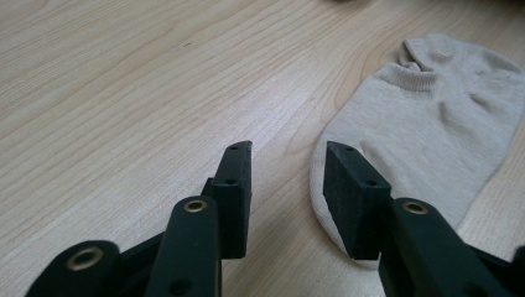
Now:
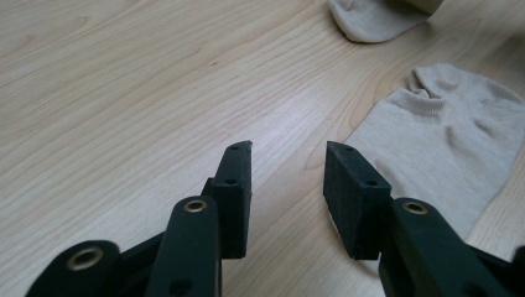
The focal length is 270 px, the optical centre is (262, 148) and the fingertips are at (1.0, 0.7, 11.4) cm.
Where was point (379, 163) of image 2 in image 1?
[365, 145]
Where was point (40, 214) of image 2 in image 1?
out of view
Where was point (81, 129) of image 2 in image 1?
[40, 121]
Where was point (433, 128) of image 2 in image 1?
[425, 104]
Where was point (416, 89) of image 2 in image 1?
[406, 63]
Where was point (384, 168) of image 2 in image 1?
[371, 150]
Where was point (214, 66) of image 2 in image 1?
[187, 47]
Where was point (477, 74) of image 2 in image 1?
[473, 44]
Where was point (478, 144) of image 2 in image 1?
[474, 119]
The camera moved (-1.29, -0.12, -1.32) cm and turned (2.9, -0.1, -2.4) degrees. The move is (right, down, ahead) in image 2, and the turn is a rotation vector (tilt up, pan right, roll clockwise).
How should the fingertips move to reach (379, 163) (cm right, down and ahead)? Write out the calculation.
Same point in image 1: (365, 145)
Lens distortion: small
Without the rotation = (365, 145) rotated by (-2.9, 0.1, 2.4) degrees = (365, 163)
Shift in x = 365 - 379 = -14 px
Pixels from centre = 365 - 262 = 103 px
Depth = (focal length × move right - pixels from centre × move ahead) / shift = (270 × (-1.29) - 103 × (-1.32)) / (-14) = (-348.3 - (-135.96)) / (-14) = -212.34 / (-14) = 15.2 cm
Right of the camera = (x - centre x) × depth / focal length = (379 - 262) × 15.2 / 270 = 6.6 cm
Down from the camera = (y - centre y) × depth / focal length = (163 - 148) × 15.2 / 270 = 0.8 cm
From the fingertips = (right, down, depth) - fingertips = (6.6, 0.8, 15.2) - (1.0, 0.7, 11.4) = (5.6, 0.1, 3.8) cm
Is that point where the fingertips would close? no
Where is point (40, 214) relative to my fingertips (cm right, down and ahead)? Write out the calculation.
Same point in image 1: out of view, so can't triangulate
Depth ≈ 14.0 cm
Right of the camera ≈ -11.7 cm
Down from the camera ≈ 3.5 cm
From the fingertips = (right, down, depth) - fingertips = (-11.7, 3.5, 14.0) - (1.0, 0.7, 11.4) = (-12.7, 2.8, 2.6) cm
Is that point where the fingertips would close? no
